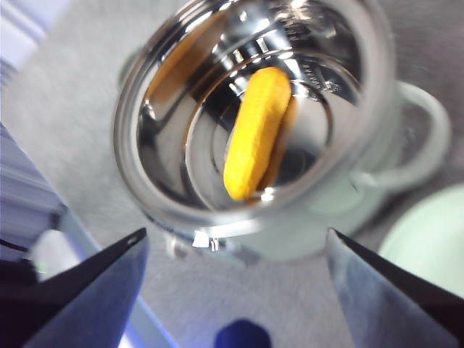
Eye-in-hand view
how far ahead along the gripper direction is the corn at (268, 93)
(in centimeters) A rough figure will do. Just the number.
19

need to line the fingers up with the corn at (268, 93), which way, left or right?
right

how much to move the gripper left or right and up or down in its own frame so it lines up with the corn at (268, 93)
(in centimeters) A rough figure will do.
right: 3, then up: 3

